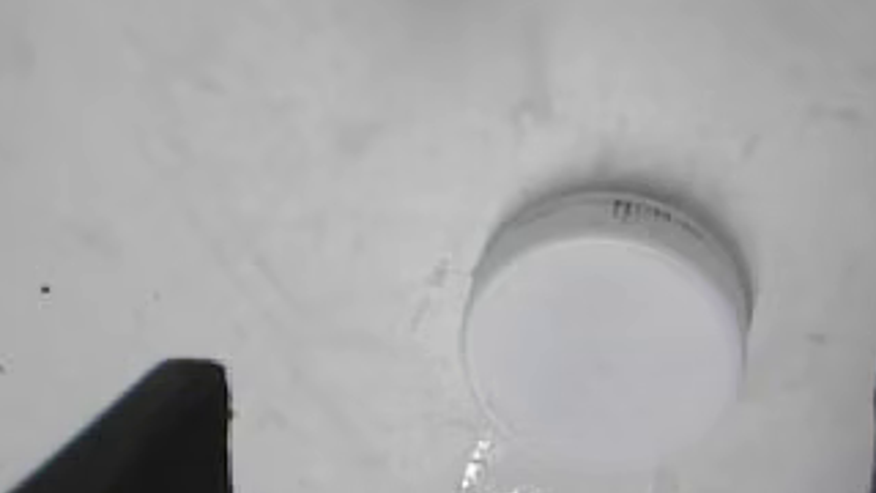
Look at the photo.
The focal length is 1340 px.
<question>How far should the jaws open to grab the cap?
1. 0.039 metres 2. 0.083 metres 3. 0.018 metres 4. 0.180 metres</question>
<answer>1. 0.039 metres</answer>
